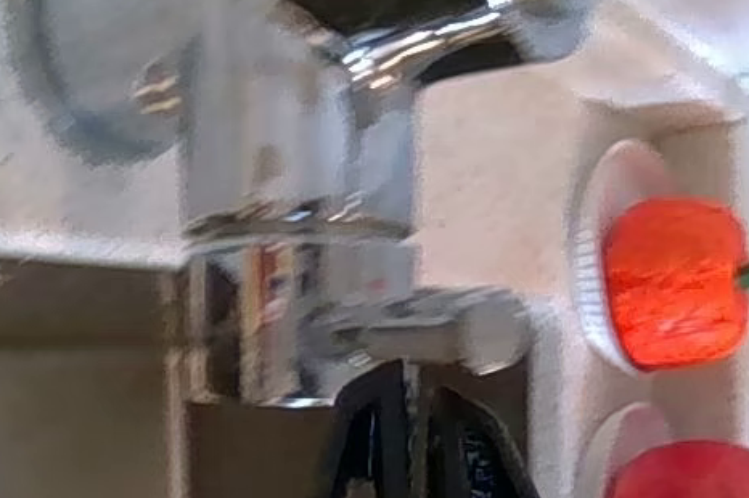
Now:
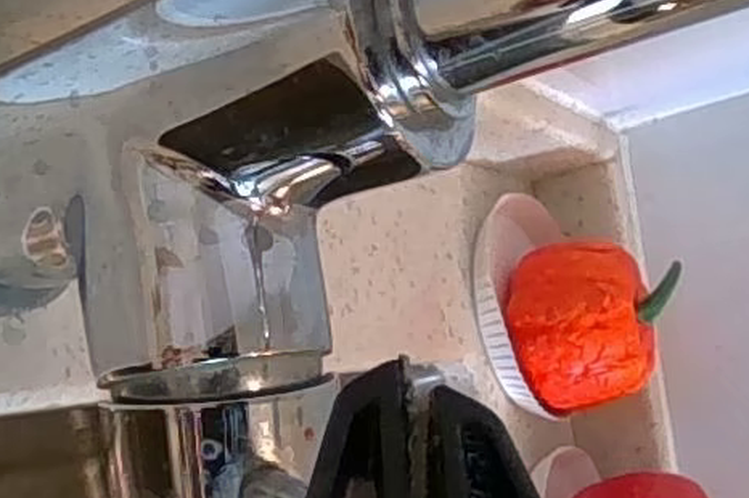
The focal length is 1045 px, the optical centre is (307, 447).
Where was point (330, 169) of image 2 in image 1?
[438, 46]
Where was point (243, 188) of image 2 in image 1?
[353, 57]
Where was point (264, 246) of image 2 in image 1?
[366, 118]
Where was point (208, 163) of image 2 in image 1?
[322, 24]
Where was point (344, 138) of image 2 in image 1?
[455, 14]
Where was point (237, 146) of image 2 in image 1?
[352, 13]
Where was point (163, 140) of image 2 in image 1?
[282, 0]
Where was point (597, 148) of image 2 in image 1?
[725, 107]
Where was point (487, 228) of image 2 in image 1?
[598, 172]
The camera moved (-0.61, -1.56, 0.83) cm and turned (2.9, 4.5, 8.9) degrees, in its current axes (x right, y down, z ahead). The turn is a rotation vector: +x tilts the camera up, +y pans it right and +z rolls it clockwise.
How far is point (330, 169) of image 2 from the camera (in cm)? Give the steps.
Same point in image 1: (438, 46)
Lens distortion: small
With the camera's turn undone = (438, 46) rotated by (-2.9, -4.5, -8.9) degrees = (296, 98)
Shift in y = 98 − 169 = -71 px
Pixels from centre = 98 − 447 = -349 px
Depth = (focal length × move down − pixels from centre × move ahead) ÷ shift = (1045 × (-1.56) − (-349) × 0.83) ÷ (-71) = (-1630.2 − (-289.67)) ÷ (-71) = -1340.53 ÷ (-71) = 18.9 cm
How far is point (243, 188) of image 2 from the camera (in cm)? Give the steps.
Same point in image 1: (353, 57)
Lens distortion: small
With the camera's turn undone = (353, 57) rotated by (-2.9, -4.5, -8.9) degrees = (215, 119)
Shift in y = 119 − 188 = -69 px
Pixels from centre = 119 − 447 = -328 px
Depth = (focal length × move down − pixels from centre × move ahead) ÷ shift = (1045 × (-1.56) − (-328) × 0.83) ÷ (-69) = (-1630.2 − (-272.24)) ÷ (-69) = -1357.96 ÷ (-69) = 19.7 cm
